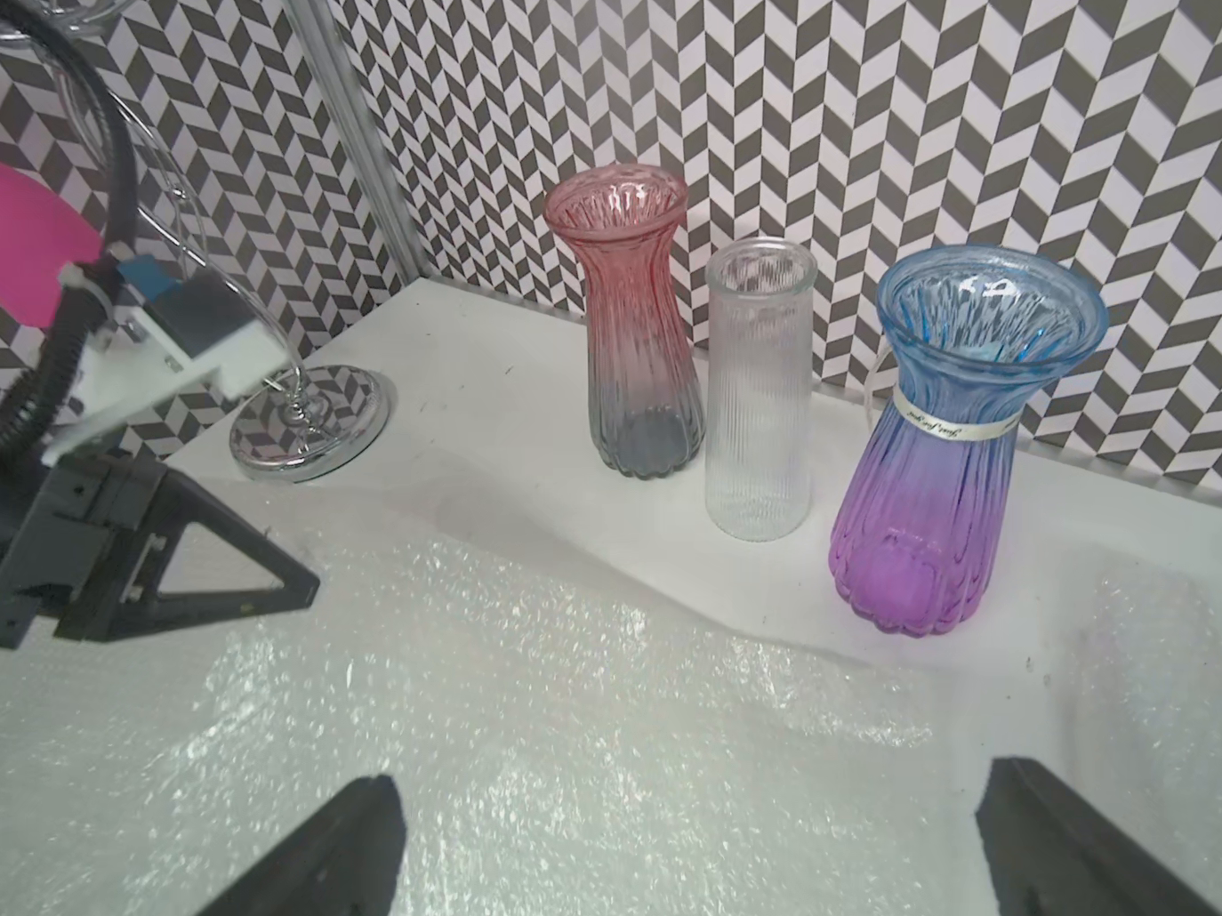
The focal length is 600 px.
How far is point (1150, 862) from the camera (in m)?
0.070
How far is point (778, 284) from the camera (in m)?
0.371
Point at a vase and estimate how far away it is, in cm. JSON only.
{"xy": [992, 319], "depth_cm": 29.7}
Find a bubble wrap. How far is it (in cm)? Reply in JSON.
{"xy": [672, 790], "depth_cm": 35.2}
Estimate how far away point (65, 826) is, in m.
0.362
